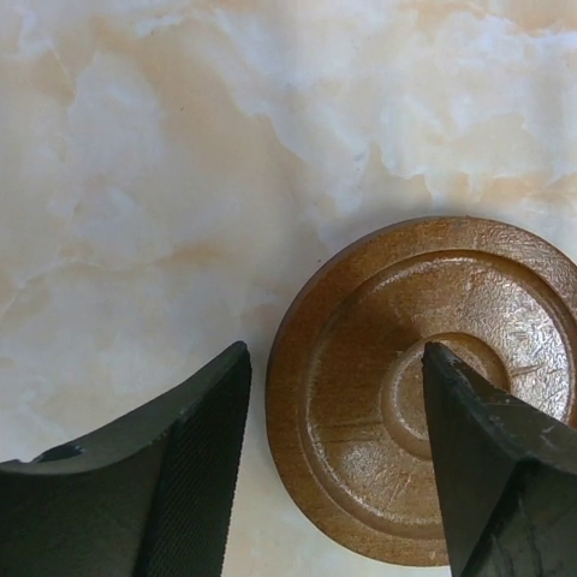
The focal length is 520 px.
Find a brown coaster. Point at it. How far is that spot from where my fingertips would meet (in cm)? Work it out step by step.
Where the fingertips would meet: pixel (335, 356), depth: about 14.9 cm
Brown coaster: pixel (463, 283), depth: about 15.2 cm
Ahead = object depth - fingertip depth = 15.2 - 14.9 = 0.3 cm
Right of the fingertips: about 3.7 cm
Down from the fingertips: about -2.1 cm
Distance = sqrt(ahead^2 + right^2 + down^2) = sqrt(0.3^2 + 3.7^2 + (-2.1)^2) = 4.3 cm
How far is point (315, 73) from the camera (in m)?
0.14
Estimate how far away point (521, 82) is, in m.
0.15
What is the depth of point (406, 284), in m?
0.15
